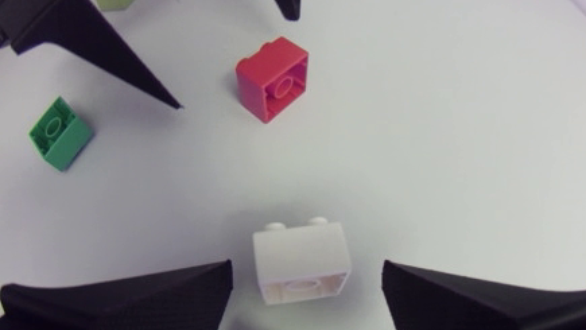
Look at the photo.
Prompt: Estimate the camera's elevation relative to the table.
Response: 0.138 m

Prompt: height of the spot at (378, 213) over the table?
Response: 0.000 m

